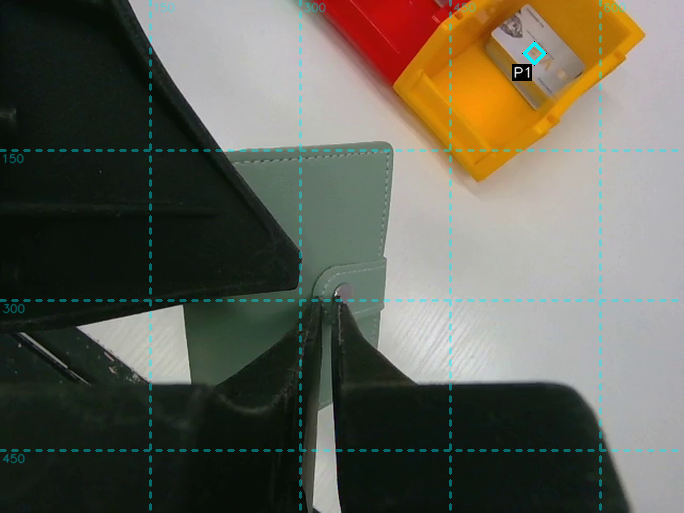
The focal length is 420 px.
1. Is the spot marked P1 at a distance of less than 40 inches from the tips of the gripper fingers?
yep
